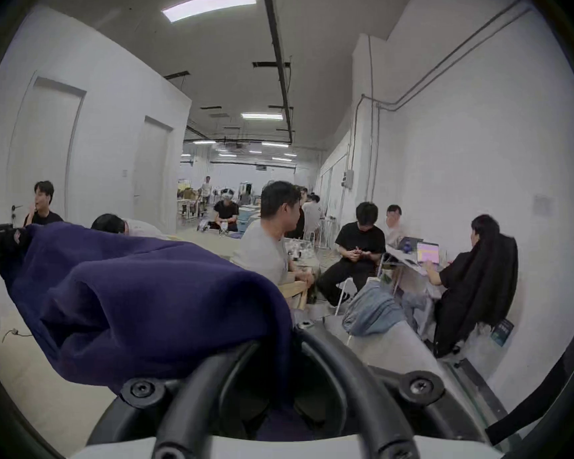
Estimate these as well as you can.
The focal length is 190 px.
measured depth of point x=145, y=185:
259 cm
relative depth point x=438, y=173 wrt point x=394, y=301:
112 cm
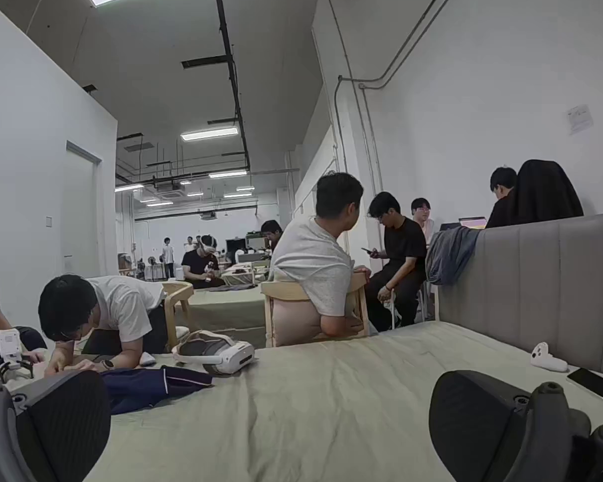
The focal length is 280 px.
measured depth of point x=451, y=298:
108 cm
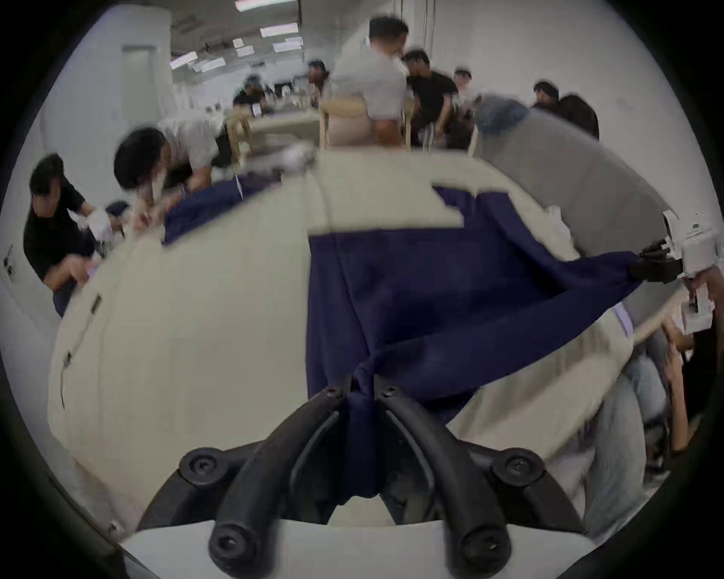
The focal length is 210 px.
measured depth of point x=518, y=176:
69 cm
